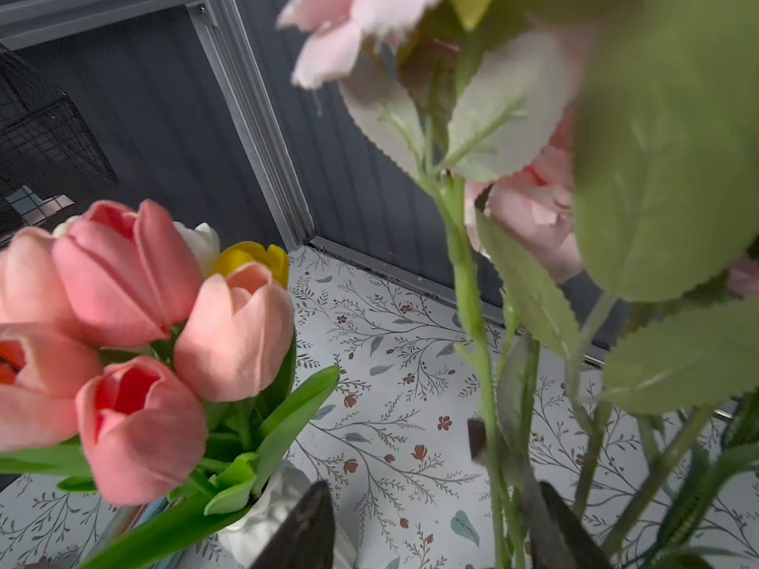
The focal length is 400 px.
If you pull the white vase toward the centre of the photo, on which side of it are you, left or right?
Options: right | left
right
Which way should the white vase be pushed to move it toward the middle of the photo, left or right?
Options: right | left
right
